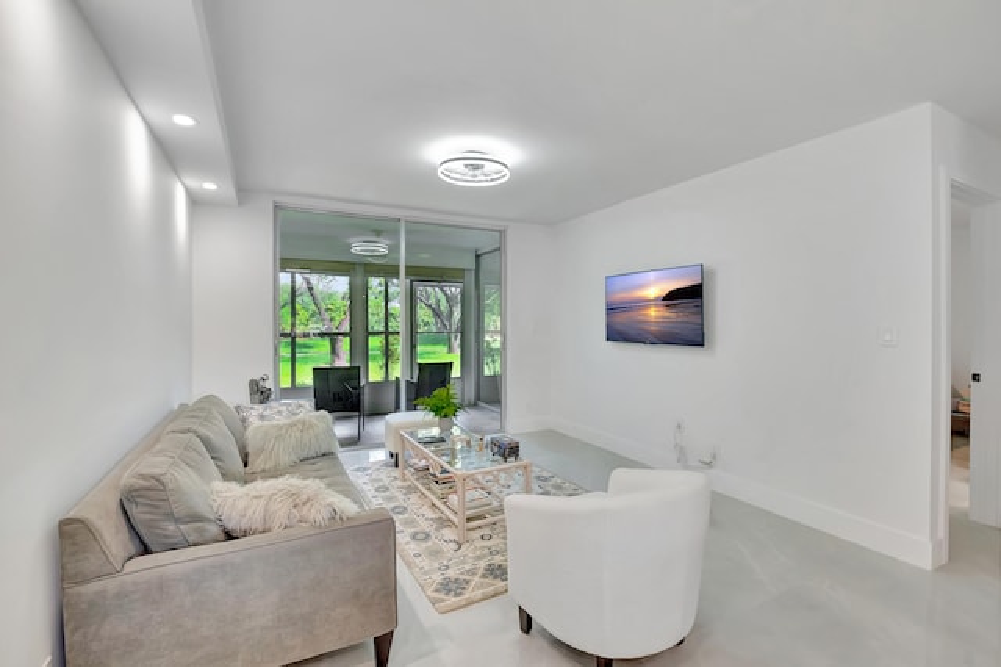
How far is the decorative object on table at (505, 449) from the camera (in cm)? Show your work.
Endpoints: (486, 446), (520, 446)
Physical size ≈ 23.1 cm
Size in pixels = 520 − 486 = 34 px
Focal length ≈ 460 px
Depth = focal length × physical size / size in pixels = 460 × 23.1 / 34 = 312.5 cm
